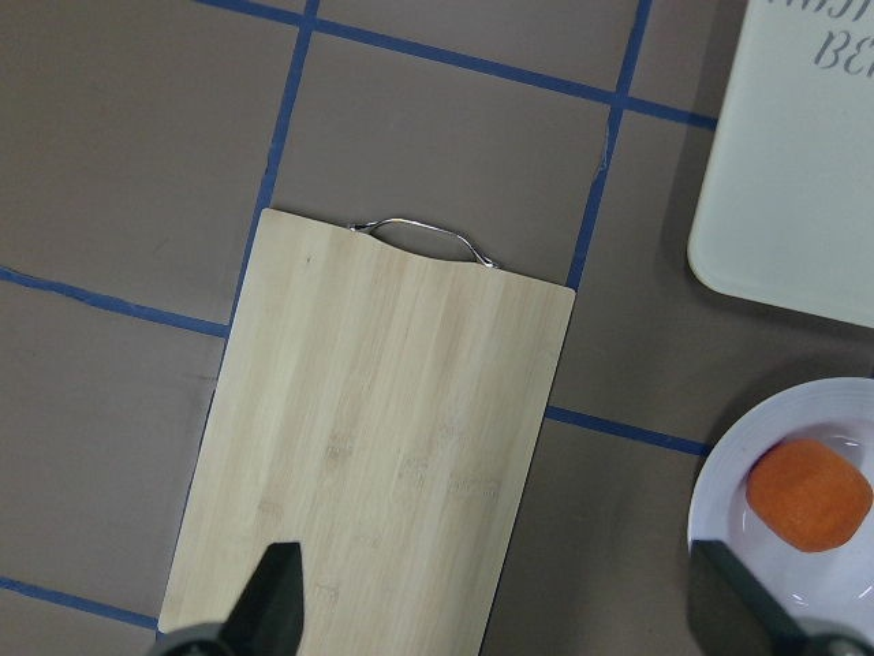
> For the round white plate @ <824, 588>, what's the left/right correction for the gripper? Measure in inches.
Right 10.9 in
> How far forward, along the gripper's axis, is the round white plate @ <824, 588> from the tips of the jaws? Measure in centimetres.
Approximately 30.3 cm
